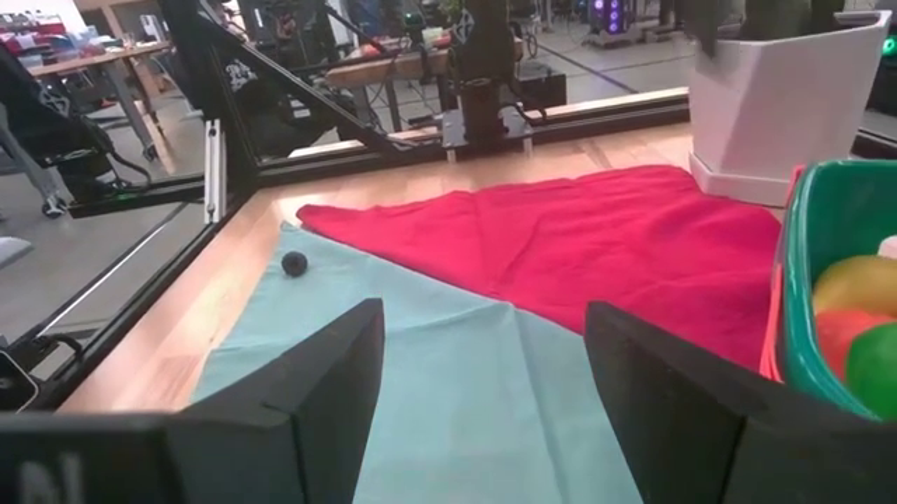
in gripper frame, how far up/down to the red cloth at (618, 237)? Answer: down: 2.8 in
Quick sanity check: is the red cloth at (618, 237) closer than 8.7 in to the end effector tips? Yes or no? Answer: no
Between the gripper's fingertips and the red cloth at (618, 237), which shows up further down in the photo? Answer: the gripper's fingertips
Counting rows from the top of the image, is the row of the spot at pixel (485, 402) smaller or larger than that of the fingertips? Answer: larger
